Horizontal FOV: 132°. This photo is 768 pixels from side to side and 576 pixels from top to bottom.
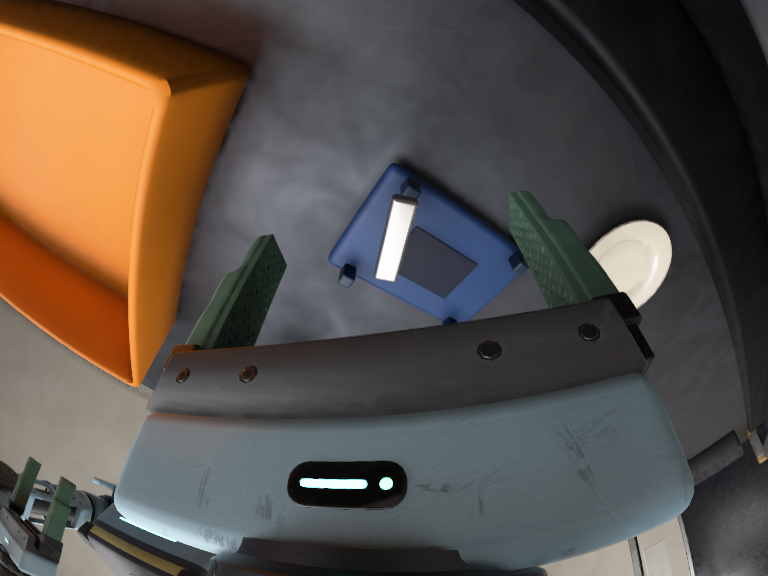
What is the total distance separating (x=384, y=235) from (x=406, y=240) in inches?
0.45

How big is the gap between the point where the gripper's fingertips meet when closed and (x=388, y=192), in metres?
0.063

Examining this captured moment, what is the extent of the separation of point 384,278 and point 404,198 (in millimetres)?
48

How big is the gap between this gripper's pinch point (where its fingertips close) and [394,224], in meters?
0.012

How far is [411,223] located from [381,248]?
0.070 feet

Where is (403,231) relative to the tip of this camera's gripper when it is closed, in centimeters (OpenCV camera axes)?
(0.7, -0.1, 1.4)

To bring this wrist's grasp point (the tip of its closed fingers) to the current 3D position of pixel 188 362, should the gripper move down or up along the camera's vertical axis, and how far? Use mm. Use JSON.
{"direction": "down", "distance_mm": 46}

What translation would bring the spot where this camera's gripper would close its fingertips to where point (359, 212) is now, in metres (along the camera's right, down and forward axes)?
(-0.019, -0.023, 0.066)

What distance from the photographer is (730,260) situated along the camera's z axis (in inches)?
7.30

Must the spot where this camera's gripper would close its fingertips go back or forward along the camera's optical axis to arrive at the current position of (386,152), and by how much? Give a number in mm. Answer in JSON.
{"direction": "forward", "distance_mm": 48}

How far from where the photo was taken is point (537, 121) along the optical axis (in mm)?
178

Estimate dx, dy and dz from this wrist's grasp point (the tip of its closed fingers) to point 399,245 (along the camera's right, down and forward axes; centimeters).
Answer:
(0.5, 0.5, 1.9)

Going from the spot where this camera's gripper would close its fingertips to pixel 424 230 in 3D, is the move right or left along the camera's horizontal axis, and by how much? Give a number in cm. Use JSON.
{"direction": "right", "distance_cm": 2.4}

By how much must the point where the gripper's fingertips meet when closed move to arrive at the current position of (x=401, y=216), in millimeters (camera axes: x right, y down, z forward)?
(6, -8, 8)

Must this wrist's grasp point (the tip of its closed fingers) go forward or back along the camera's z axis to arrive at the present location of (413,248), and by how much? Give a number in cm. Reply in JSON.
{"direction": "forward", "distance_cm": 7.7}

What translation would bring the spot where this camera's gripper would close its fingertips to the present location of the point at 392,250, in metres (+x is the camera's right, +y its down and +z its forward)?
(0.002, 0.008, 0.021)

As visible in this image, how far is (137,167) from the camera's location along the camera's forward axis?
7.58 inches

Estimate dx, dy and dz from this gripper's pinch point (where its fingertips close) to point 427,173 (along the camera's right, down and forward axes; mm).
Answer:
(26, -48, 56)

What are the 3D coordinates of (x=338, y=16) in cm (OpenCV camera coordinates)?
(-2.6, -15.4, 14.3)

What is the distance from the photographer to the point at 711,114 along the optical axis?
11.8cm
